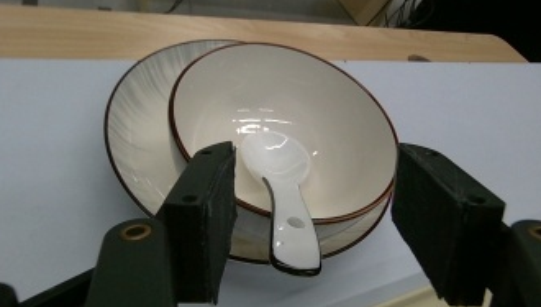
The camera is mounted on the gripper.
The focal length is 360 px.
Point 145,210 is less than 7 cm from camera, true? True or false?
false
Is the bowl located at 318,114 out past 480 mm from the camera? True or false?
false
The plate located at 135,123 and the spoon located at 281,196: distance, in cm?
About 11.7 cm.
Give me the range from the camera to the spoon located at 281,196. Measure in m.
0.143 m from the camera.
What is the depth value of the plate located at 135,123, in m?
The camera is 0.215 m from the plate located at 135,123.
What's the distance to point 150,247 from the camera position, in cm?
Its depth is about 6.6 cm.
